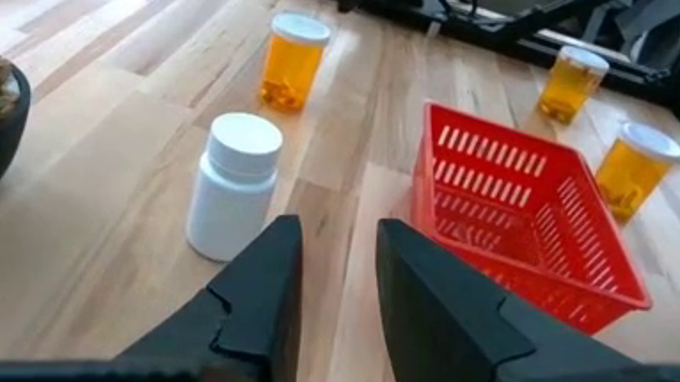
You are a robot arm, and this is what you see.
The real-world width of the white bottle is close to 3.8 centimeters.
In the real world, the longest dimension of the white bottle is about 7.8 centimeters.
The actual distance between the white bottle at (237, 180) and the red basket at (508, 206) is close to 22.7 centimeters.
